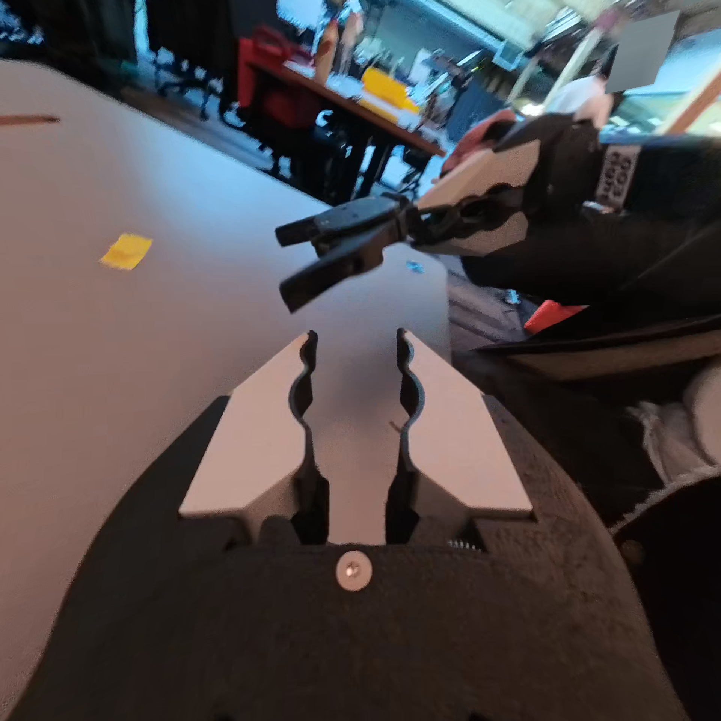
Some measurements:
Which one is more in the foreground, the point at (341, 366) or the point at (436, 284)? The point at (341, 366)
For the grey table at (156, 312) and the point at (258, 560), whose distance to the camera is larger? The grey table at (156, 312)
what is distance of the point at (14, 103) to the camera 385 mm
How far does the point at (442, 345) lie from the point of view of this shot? 384 mm
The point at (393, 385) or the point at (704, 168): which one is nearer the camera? The point at (704, 168)
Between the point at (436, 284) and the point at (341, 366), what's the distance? 292 mm
